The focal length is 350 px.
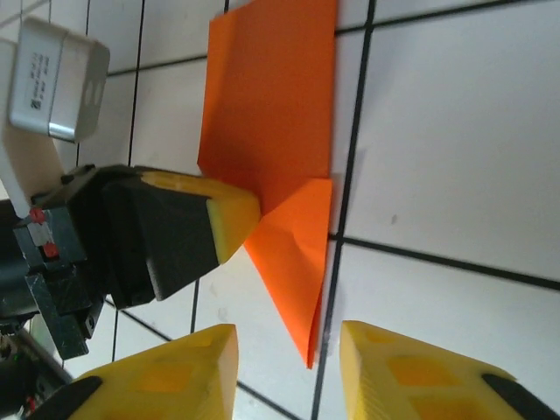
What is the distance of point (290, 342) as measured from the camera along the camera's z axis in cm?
18.5

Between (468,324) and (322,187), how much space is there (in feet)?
0.282

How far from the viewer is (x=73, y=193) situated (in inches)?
5.25

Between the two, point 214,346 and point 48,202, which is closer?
point 214,346

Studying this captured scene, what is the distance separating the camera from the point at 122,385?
0.206 ft

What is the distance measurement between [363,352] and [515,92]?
0.372 ft

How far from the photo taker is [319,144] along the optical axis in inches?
6.85

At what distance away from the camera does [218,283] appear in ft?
0.719

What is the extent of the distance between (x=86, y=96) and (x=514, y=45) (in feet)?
0.535

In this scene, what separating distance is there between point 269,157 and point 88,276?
10.7 cm

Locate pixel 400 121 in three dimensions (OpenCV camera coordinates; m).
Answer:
(0.053, -0.040, 0.150)

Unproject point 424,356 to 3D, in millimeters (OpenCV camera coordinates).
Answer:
(30, 29, 70)

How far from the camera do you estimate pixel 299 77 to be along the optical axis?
182 mm

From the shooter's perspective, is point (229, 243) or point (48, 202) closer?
point (48, 202)

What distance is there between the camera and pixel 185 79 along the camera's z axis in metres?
0.240

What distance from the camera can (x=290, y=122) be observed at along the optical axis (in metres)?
0.185

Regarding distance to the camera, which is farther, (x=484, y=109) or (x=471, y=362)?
(x=484, y=109)

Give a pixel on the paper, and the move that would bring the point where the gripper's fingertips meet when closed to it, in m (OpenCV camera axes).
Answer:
[271, 113], offset (-0.007, -0.090, 0.100)
